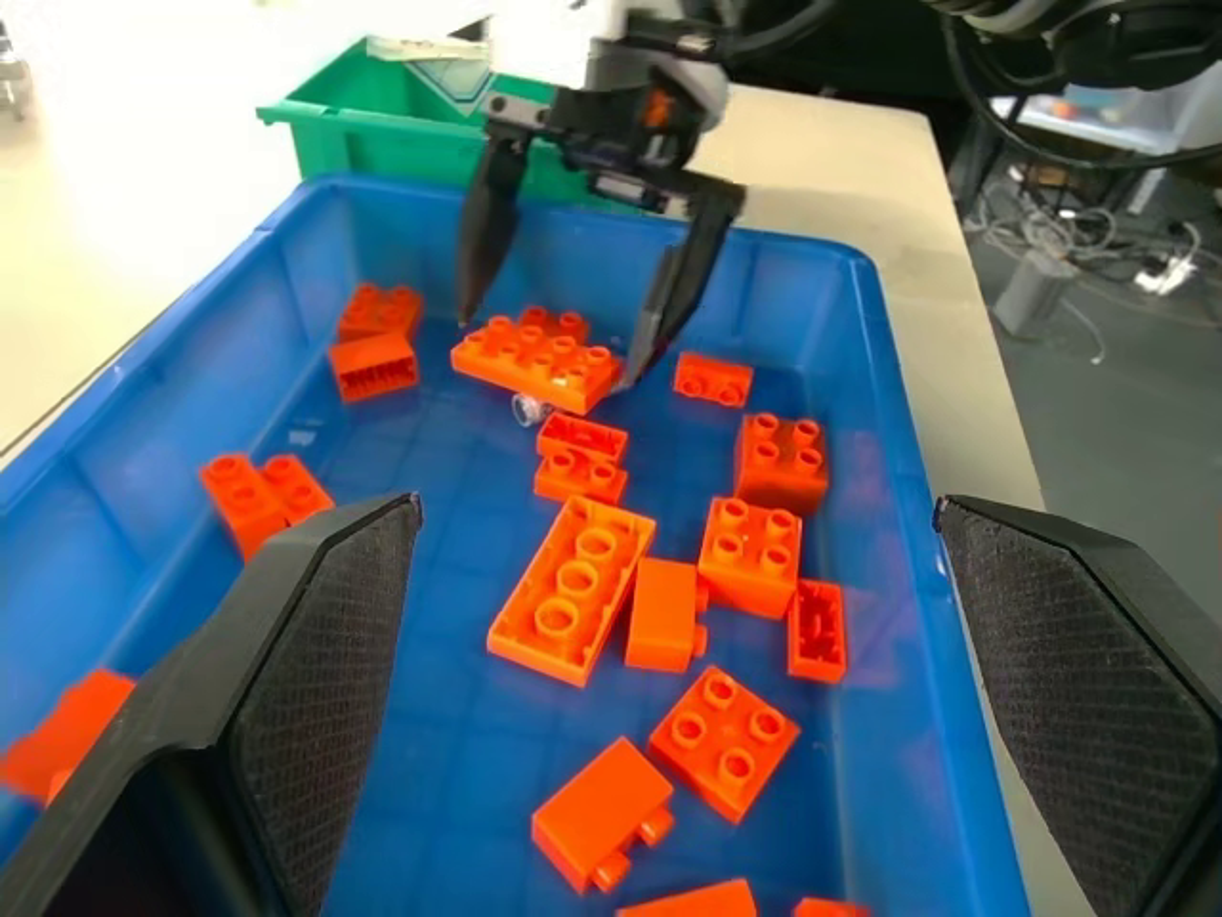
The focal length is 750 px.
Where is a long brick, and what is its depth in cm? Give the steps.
Location: (537, 362)
Opposite edges: (467, 337), (612, 389)
Size in the image = √((612 - 467)² + (389 - 337)²) = 154 px
Actual size ≈ 6.1 cm
Distance = focal length × actual size / size in the image = 750 × 6.1 / 154 = 29.7 cm
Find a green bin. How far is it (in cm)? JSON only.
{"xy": [346, 134], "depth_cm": 31.9}
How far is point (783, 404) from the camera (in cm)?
31.0
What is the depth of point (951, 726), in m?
0.155
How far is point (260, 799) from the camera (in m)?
0.059
